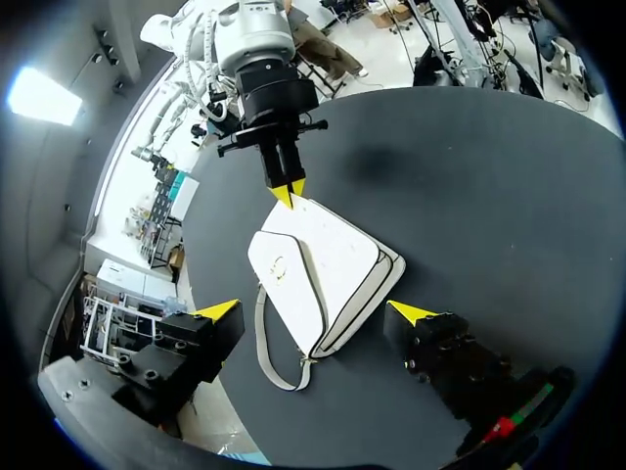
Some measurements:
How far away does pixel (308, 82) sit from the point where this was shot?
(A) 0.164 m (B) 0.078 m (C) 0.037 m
A
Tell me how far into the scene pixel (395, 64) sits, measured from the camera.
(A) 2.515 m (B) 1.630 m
B
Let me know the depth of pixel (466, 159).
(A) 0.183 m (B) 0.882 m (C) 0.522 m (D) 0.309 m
A
